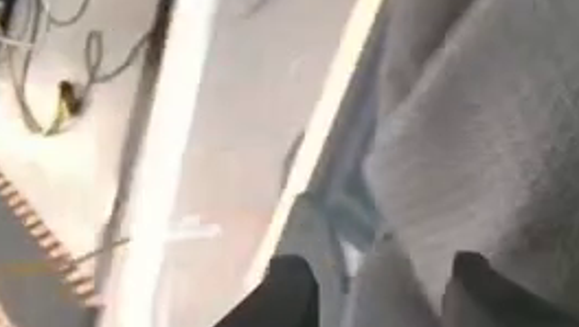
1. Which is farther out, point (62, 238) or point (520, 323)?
Point (62, 238)
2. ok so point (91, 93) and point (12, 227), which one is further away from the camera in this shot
Point (12, 227)
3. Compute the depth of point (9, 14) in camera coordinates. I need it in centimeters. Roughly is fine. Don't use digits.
Two hundred forty-six centimetres
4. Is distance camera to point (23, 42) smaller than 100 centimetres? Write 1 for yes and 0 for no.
0
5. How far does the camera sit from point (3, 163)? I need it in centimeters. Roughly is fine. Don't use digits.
Two hundred sixty centimetres
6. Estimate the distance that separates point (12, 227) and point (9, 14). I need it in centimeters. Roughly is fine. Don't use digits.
Seventy-five centimetres
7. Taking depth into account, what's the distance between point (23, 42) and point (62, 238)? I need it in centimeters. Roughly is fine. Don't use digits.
Sixty-seven centimetres
